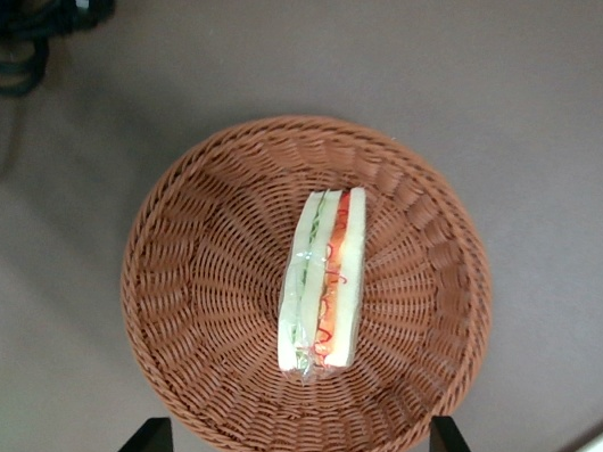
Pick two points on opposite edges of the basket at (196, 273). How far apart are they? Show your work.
Physical size ≈ 29.1 cm
Edges: (121, 295), (489, 295)
Size in pixels = 489 - 121 = 368 px
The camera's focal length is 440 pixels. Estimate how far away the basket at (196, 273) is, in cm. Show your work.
Depth = focal length * physical size / size in pixels = 440 * 29.1 / 368 = 34.8 cm
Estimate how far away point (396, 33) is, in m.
0.35
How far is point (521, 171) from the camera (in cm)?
36.9
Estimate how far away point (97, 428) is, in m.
0.44
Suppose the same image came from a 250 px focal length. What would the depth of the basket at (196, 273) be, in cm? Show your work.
Depth = focal length * physical size / size in pixels = 250 * 29.1 / 368 = 19.8 cm
